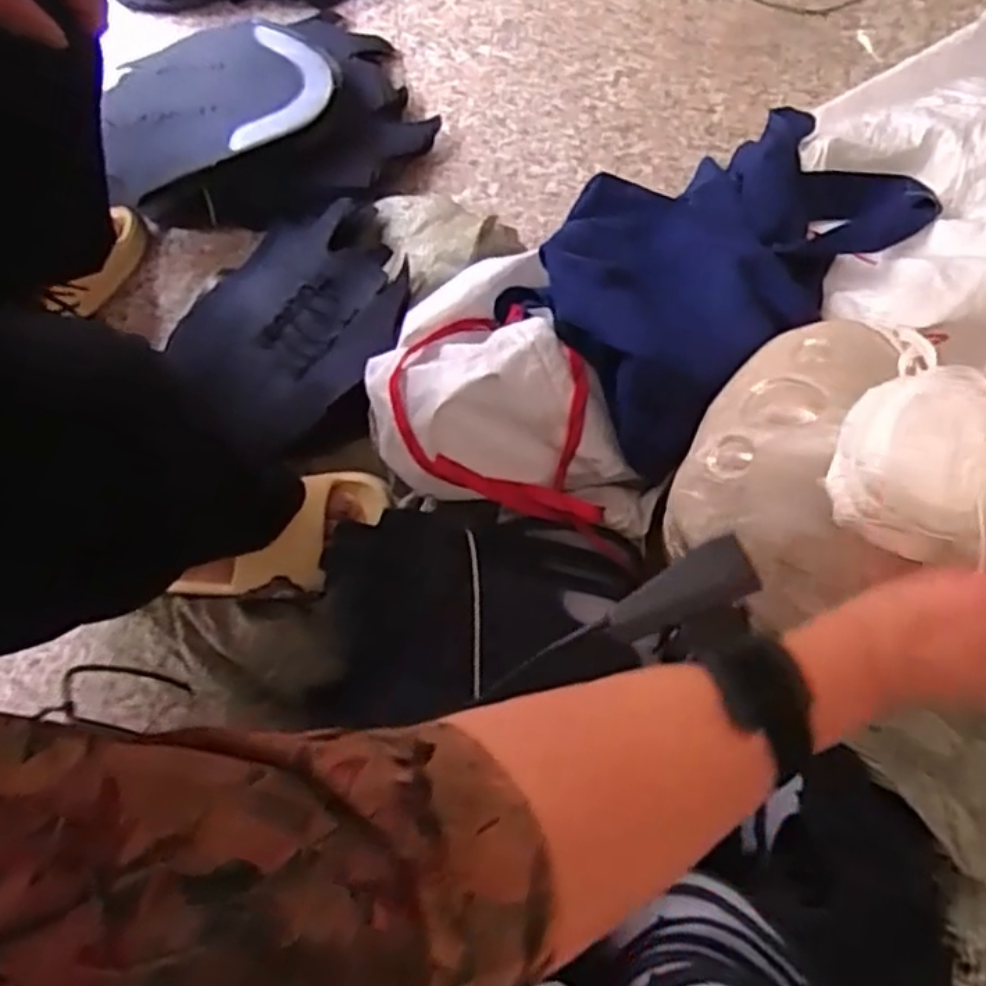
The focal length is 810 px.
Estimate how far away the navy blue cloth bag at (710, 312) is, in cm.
68.1
